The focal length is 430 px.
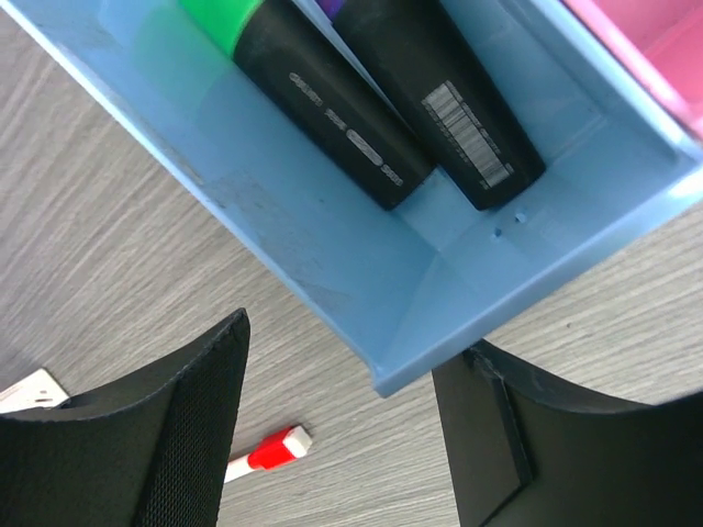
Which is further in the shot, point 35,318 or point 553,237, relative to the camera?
point 35,318

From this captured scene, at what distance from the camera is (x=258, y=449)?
22.6 cm

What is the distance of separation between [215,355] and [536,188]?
0.100 meters

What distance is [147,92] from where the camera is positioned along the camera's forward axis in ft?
0.359

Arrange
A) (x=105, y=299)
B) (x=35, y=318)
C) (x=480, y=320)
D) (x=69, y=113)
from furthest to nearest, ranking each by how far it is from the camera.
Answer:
1. (x=35, y=318)
2. (x=105, y=299)
3. (x=69, y=113)
4. (x=480, y=320)

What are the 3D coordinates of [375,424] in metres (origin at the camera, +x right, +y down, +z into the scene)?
(0.011, 0.075, 0.203)

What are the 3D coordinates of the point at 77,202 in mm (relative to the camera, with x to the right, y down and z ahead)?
(-136, -31, 211)

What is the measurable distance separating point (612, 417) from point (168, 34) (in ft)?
0.478

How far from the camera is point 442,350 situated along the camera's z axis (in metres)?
0.088

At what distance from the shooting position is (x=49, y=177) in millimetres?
211

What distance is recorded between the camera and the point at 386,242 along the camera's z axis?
0.136 m

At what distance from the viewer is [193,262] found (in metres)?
0.201

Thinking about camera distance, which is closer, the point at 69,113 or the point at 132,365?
the point at 69,113

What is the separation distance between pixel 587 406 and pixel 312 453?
7.25 inches

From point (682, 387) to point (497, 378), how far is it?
107mm

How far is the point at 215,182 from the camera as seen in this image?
0.347 feet

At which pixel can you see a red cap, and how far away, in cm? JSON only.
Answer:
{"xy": [269, 450], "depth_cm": 21.9}

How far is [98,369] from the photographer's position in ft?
0.851
